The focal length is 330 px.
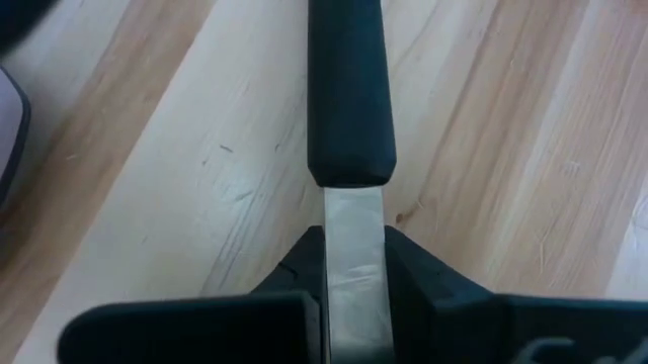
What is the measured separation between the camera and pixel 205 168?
0.113m

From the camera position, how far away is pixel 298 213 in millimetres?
114

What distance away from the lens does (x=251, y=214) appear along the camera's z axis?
0.113m

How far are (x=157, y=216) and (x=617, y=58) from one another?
0.597ft

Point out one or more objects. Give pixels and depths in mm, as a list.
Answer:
- black handle (348,91): 94 mm

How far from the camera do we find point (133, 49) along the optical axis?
11.5cm

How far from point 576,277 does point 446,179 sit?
60 millimetres

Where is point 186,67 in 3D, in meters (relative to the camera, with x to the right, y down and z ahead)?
(-0.049, -0.042, 0.116)

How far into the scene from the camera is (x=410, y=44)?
0.122 m

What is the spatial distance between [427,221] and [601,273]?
0.068 meters

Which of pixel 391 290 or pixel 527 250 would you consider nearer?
pixel 391 290

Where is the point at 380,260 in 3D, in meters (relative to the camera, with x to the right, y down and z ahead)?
(0.015, 0.020, 0.089)

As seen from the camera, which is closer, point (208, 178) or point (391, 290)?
point (391, 290)

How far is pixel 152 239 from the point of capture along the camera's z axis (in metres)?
0.110

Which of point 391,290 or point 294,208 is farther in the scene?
point 294,208

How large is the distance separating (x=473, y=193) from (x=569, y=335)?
0.087m

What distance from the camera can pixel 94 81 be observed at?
0.113m

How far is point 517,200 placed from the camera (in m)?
0.119
